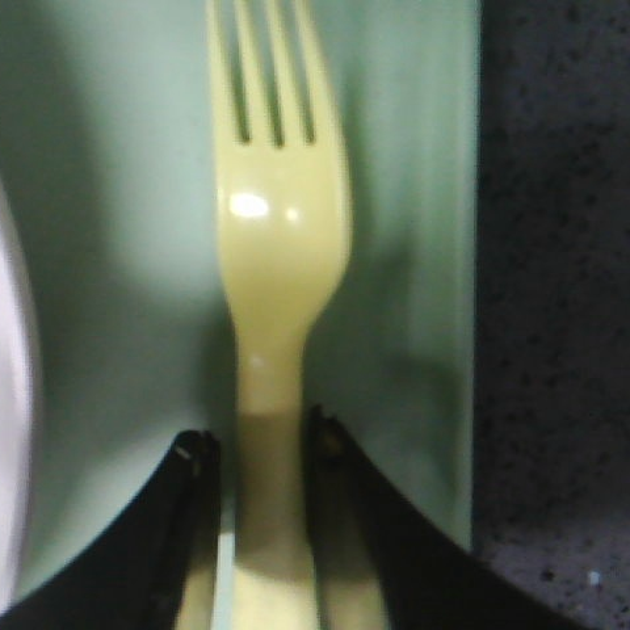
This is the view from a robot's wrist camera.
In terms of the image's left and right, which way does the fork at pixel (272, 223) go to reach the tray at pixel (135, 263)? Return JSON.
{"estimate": "left"}
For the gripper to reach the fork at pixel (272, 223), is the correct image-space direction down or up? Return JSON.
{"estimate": "up"}
